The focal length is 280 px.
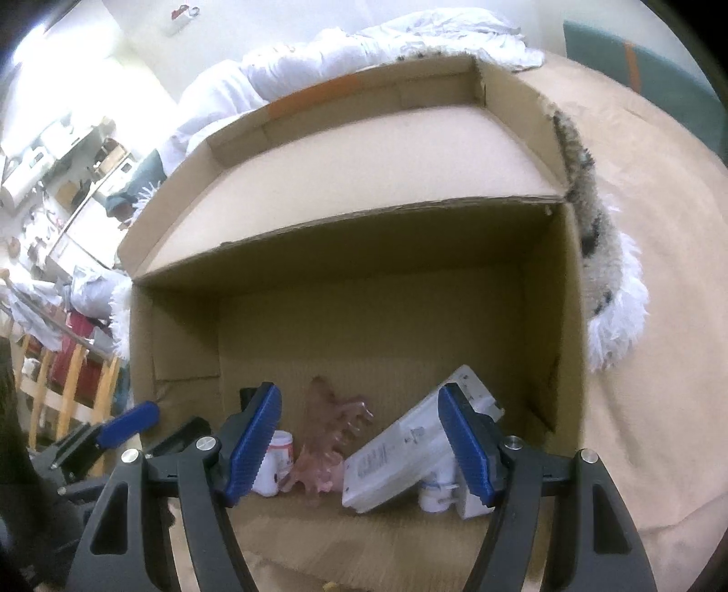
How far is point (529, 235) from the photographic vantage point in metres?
0.110

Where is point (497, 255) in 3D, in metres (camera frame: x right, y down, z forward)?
(0.079, -0.035, 0.147)

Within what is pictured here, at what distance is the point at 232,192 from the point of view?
0.178 metres

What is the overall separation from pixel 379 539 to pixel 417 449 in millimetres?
67

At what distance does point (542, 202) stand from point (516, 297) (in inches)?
3.88

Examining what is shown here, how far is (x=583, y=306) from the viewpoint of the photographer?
0.246 feet

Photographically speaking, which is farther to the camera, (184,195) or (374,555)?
(184,195)

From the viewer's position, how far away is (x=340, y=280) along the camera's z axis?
0.692 feet

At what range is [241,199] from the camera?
158 millimetres

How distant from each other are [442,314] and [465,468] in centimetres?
12.1

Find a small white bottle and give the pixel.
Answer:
[436,493]

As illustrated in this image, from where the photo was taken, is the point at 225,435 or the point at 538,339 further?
the point at 538,339

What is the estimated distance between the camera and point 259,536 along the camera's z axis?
131mm

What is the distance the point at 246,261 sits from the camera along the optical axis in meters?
0.147

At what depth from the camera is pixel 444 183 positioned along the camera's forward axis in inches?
3.90

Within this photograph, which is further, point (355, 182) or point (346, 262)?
point (346, 262)

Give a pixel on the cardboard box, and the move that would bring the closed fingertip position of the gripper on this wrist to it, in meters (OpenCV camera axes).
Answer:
[345,291], offset (-0.014, -0.055, 0.082)

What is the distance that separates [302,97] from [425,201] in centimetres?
20.6

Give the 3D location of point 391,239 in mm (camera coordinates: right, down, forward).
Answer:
(13, -36, 128)

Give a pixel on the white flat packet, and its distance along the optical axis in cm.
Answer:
(412,448), 15.2 cm
